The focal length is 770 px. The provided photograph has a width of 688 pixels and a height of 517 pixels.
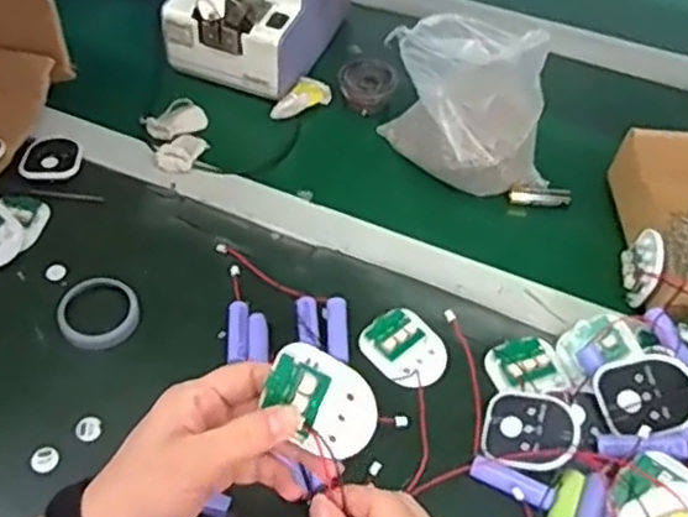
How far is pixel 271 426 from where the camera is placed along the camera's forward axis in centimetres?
37.5

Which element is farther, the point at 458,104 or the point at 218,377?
the point at 458,104

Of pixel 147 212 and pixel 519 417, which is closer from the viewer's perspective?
pixel 519 417

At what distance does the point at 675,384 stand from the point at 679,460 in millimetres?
45

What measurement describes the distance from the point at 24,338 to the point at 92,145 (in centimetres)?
19.4

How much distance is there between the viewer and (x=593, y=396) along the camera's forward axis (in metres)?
0.528

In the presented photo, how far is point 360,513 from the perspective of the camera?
379mm

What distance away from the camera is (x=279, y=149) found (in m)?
0.689

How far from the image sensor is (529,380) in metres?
0.544

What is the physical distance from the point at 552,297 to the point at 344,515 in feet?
0.900

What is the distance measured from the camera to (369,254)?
0.607 meters

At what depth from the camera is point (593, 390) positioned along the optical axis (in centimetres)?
52.4

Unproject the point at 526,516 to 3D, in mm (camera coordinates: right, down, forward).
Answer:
(106, 152, 481)

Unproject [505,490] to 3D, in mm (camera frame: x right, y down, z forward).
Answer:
(96, 140, 491)

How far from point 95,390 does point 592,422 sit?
1.079 ft

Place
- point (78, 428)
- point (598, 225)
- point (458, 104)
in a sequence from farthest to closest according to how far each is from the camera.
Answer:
point (598, 225) > point (458, 104) > point (78, 428)

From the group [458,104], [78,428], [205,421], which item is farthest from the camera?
[458,104]

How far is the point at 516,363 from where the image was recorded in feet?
1.804

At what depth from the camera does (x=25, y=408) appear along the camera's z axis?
0.505 metres

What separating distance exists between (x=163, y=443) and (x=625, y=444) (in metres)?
0.289

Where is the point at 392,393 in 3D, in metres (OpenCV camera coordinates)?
(0.030, 0.088, 0.515)

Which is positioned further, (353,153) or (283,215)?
(353,153)

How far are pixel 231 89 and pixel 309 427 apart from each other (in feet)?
1.371
